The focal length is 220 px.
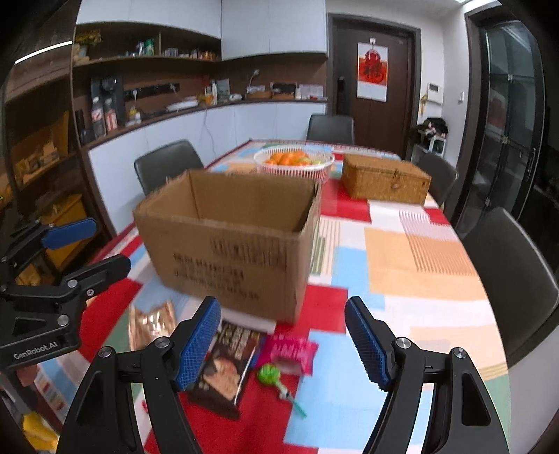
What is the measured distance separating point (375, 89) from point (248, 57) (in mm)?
1374

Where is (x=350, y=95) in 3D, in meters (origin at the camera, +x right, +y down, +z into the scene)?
(0.736, -1.576, 1.868)

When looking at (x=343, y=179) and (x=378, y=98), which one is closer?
(x=343, y=179)

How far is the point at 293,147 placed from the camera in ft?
2.504

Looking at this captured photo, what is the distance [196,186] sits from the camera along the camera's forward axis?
356mm

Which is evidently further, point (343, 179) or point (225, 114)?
point (225, 114)

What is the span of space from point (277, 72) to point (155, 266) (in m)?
2.282

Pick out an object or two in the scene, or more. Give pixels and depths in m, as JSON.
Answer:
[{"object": "dark biscuit pack", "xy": [227, 363], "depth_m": 0.216}, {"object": "wicker box", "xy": [384, 182], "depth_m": 0.524}, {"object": "open cardboard box", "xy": [231, 244], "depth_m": 0.208}, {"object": "gold packet", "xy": [150, 325], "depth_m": 0.233}, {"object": "pink packet", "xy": [290, 353], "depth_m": 0.216}, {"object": "green lollipop", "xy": [271, 374], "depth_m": 0.205}]

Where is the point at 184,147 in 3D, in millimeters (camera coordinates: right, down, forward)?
(-502, -475, 944)

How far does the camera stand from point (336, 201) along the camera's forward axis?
55.1cm

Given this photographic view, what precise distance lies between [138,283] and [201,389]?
0.247 metres

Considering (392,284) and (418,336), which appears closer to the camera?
(418,336)

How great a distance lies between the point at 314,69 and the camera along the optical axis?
163.8 centimetres

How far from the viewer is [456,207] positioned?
4.912 ft

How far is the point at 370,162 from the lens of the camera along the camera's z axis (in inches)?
21.87

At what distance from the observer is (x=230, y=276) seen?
241 mm

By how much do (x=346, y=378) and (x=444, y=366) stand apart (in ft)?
0.642

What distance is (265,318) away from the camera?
280mm
